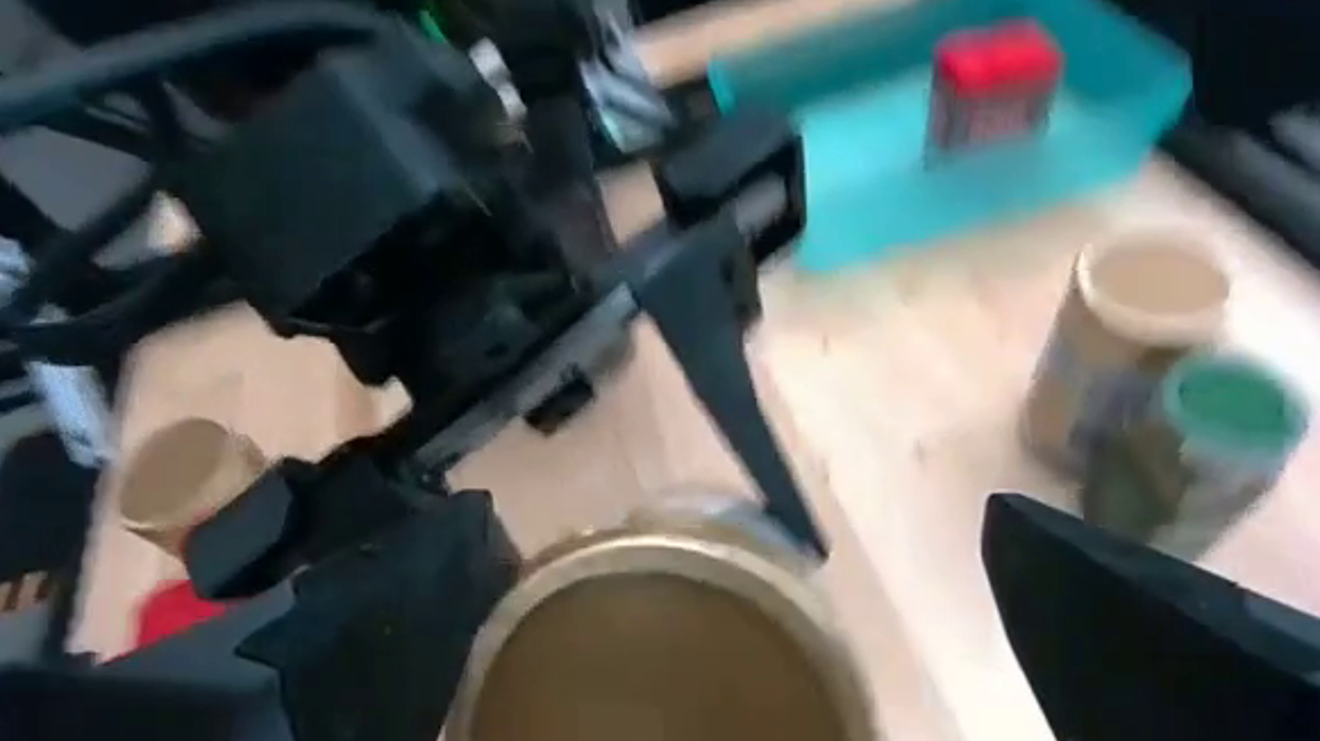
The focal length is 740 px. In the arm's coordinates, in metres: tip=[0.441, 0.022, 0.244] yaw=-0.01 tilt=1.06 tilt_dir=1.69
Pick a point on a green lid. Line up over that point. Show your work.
Green lid: at (1234, 410)
Going straight down, the gripper lands: below the image
Gap right in the image ~ 0.158 m
Gap up in the image ~ 0.101 m
Image right, in the arm's axes = (cos(yaw), sin(yaw)) = (cos(-0.01), sin(-0.01)) = (1.000, -0.010)
Image up, in the arm's axes = (-sin(yaw), cos(yaw)) = (0.010, 1.000)
Move = gap right * image right + gap up * image up = 0.158 * (1.000, -0.010) + 0.101 * (0.010, 1.000) = (0.159, 0.099) m
New position = tip + move = (0.441, 0.022) + (0.159, 0.099) = (0.600, 0.121) m
Length of the move = sqrt(0.159**2 + 0.099**2) = 0.187 m
Lined up to begin with (within 0.02 m)? 0.187 >= 0.02, so no
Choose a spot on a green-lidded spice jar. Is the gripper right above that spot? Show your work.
Green-lidded spice jar: at (1193, 464)
Going straight down, the gripper lands: below the image
Gap right in the image ~ 0.145 m
Gap up in the image ~ 0.090 m
Image right, in the arm's axes = (cos(yaw), sin(yaw)) = (cos(-0.01), sin(-0.01)) = (1.000, -0.010)
Image up, in the arm's axes = (-sin(yaw), cos(yaw)) = (0.010, 1.000)
Move = gap right * image right + gap up * image up = 0.145 * (1.000, -0.010) + 0.090 * (0.010, 1.000) = (0.146, 0.089) m
New position = tip + move = (0.441, 0.022) + (0.146, 0.089) = (0.587, 0.111) m
Length of the move = sqrt(0.146**2 + 0.089**2) = 0.171 m
Lined up (within 0.02 m)? 0.171 >= 0.02, so no
